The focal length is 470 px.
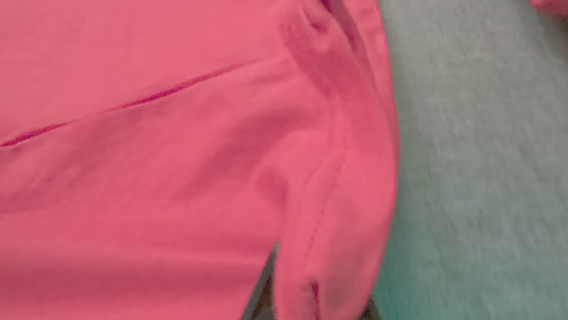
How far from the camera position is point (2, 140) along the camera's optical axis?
0.553 ft

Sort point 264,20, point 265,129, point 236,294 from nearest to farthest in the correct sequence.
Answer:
point 236,294 < point 265,129 < point 264,20

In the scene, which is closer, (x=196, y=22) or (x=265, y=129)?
(x=265, y=129)

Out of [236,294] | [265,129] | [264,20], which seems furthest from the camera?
[264,20]

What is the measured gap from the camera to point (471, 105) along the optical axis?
0.161m

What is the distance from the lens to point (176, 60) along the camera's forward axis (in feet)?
0.620

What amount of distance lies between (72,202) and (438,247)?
112 mm

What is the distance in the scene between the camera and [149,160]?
5.94 inches

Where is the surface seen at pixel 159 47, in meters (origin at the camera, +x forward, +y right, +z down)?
(0.197, -0.050, -0.045)

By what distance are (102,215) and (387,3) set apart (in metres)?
0.139

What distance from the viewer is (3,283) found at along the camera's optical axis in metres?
0.134

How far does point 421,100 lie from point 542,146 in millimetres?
42

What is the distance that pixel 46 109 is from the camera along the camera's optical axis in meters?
0.182

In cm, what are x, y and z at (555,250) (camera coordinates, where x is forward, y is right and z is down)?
(12.6, 7.6, 2.5)

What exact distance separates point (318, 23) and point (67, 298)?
0.363 feet

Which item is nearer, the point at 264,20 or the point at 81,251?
the point at 81,251

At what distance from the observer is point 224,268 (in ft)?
0.403

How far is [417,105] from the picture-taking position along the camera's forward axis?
164 mm

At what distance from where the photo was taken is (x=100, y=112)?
16.0 centimetres

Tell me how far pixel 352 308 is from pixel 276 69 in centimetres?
9.7

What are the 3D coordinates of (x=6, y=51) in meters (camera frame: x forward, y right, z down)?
(0.216, -0.122, -0.047)

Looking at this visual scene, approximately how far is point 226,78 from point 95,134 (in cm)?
4.6
